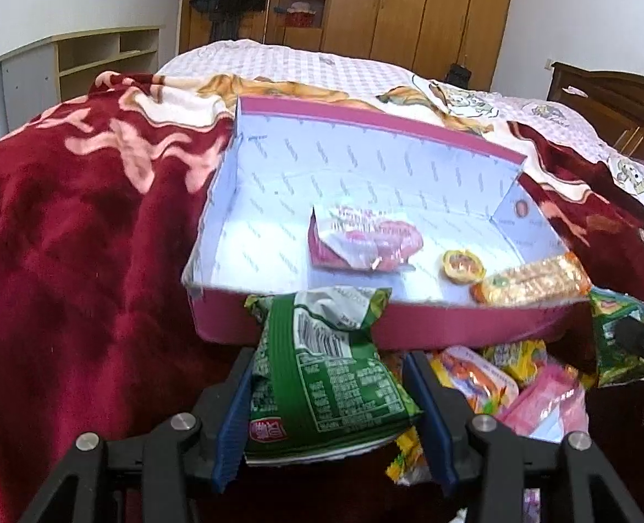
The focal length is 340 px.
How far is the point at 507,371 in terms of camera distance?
0.595 ft

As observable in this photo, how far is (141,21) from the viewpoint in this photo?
6.007 feet

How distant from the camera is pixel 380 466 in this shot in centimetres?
14.2

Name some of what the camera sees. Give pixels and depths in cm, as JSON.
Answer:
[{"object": "red blanket", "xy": [70, 252], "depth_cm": 17.2}, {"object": "small yellow sweet", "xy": [463, 266], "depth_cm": 23.9}, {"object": "green snack bag", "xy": [328, 373], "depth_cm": 9.4}, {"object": "pink-and-white packet", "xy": [367, 244], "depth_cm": 20.9}, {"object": "orange bar", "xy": [534, 282], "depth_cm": 21.3}, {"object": "low shelf", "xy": [86, 65], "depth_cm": 107.0}]

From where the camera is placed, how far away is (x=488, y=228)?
1.061ft

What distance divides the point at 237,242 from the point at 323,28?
2841 millimetres

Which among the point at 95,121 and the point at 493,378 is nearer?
the point at 493,378

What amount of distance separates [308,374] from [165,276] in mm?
135

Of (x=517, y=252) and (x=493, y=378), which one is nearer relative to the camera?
(x=493, y=378)

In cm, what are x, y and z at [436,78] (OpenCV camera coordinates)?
(101.8, -164.5, 258.2)

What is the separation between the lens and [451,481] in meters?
0.060

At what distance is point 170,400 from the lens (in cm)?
13.8

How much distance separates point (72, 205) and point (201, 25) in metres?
3.491

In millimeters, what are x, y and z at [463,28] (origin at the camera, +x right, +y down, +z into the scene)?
(1230, -2071, 2268)

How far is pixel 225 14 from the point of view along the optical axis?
2453mm

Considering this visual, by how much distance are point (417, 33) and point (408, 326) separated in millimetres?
3034

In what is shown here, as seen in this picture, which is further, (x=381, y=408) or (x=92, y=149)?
(x=92, y=149)

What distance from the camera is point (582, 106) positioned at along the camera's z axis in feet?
4.659
